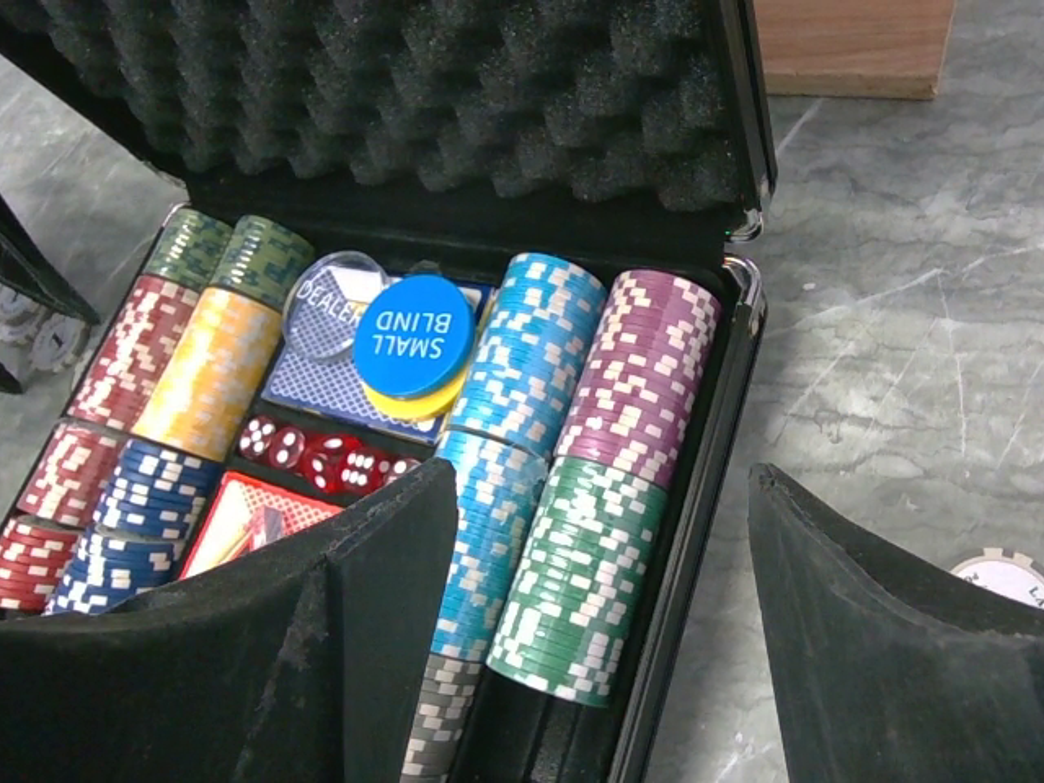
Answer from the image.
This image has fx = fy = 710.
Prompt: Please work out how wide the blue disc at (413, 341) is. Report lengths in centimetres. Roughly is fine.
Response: 5 cm

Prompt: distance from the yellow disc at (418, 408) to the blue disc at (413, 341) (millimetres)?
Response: 25 mm

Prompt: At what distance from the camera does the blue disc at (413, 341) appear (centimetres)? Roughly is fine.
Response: 27 cm

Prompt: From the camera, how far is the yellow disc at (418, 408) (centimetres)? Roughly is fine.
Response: 26 cm

